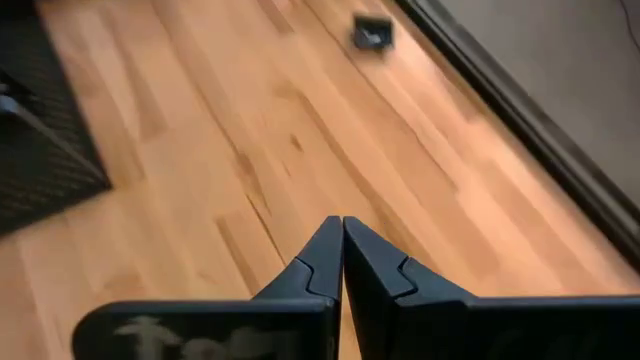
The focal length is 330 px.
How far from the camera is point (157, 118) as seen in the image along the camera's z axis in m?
0.399

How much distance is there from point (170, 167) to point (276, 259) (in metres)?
0.163

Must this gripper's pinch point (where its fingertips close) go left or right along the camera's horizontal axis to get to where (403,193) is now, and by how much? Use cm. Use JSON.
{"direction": "right", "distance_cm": 9.3}

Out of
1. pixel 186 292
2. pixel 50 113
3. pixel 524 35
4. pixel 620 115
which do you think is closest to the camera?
pixel 186 292

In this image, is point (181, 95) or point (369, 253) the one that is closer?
point (369, 253)

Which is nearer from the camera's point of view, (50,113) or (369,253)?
(369,253)

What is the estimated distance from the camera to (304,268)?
0.069 m

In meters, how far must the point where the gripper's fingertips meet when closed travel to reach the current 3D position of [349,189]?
0.282

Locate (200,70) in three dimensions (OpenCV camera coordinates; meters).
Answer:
(-0.158, -0.144, 0.435)

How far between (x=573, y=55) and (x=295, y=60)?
372 millimetres

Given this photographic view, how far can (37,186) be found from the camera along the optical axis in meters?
0.348

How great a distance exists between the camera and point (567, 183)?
419 millimetres

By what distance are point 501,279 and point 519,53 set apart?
0.330 metres

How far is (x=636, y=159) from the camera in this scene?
41.7 centimetres

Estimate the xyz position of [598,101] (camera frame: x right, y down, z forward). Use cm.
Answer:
(36.9, -10.0, 42.3)

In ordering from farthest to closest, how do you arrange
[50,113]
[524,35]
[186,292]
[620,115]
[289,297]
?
[524,35], [620,115], [50,113], [186,292], [289,297]

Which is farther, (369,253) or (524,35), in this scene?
(524,35)

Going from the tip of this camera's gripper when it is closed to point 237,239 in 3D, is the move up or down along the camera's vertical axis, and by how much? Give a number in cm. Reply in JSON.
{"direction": "down", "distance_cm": 4.8}

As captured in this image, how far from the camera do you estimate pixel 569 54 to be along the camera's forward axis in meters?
0.429

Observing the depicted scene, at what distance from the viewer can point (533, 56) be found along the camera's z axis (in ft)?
1.515

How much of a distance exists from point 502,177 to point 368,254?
413 mm

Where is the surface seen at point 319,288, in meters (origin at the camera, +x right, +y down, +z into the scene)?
(0.000, 0.021, 0.061)

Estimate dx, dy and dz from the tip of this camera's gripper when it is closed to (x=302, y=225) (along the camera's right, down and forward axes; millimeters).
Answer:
(-28, 35, 256)

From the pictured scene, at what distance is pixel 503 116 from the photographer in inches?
17.90

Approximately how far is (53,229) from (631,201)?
2.250ft

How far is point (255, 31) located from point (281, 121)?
159 mm

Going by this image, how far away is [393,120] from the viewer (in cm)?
43.8
